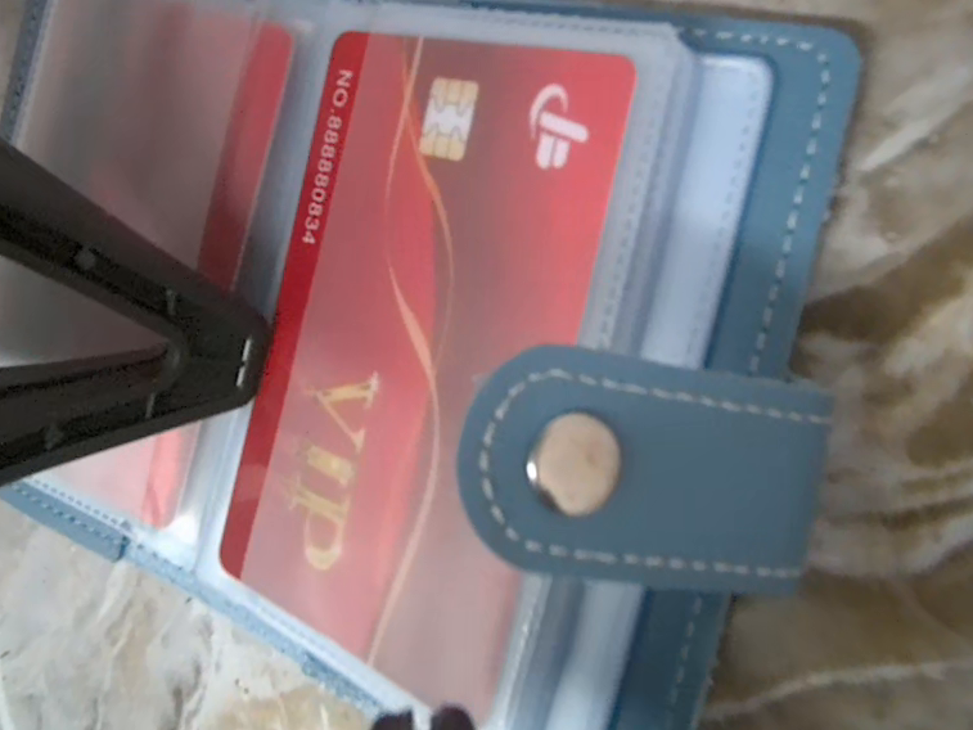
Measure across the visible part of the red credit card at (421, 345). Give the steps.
True size ≈ 8.6 cm
Edge pixels: (352, 652), (490, 44)
Size in the image = sqrt((490 - 352)^2 + (652 - 44)^2) = 623 px
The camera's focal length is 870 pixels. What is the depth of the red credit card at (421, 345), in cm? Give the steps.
Distance from the camera = focal length * true size / size in the image = 870 * 8.6 / 623 = 12.0 cm
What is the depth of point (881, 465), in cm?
10.5
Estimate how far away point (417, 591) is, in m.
0.12
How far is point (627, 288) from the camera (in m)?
0.11
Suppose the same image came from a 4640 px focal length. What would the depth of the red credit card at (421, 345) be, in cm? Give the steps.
Distance from the camera = focal length * true size / size in the image = 4640 * 8.6 / 623 = 64.1 cm
